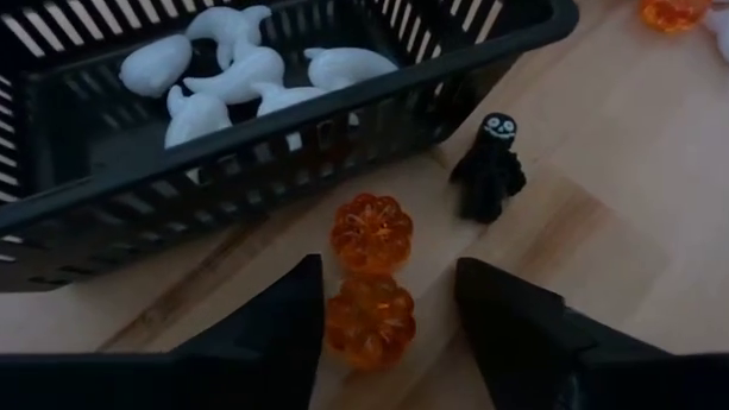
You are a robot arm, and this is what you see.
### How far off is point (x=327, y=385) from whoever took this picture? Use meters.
0.097 m

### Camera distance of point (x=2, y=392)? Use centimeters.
3.4 cm

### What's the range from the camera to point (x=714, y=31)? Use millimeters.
139 mm

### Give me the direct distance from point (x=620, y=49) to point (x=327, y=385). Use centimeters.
14.9 cm

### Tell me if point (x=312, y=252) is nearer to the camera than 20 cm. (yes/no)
Yes

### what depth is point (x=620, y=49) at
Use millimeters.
137 mm

